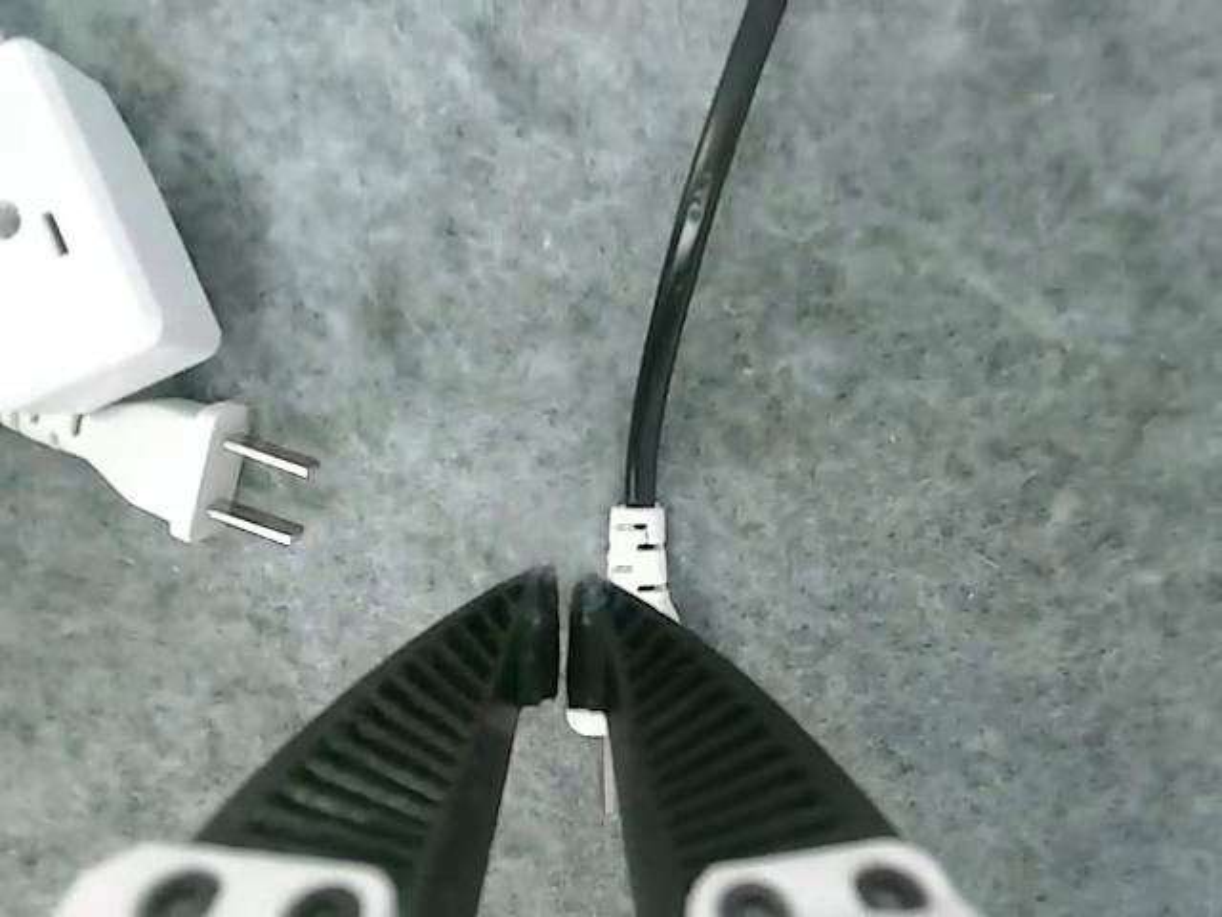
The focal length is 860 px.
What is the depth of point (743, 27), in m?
0.134
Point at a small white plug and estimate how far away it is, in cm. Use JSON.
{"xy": [172, 453], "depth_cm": 14.0}
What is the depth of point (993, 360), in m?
0.146
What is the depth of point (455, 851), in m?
0.085
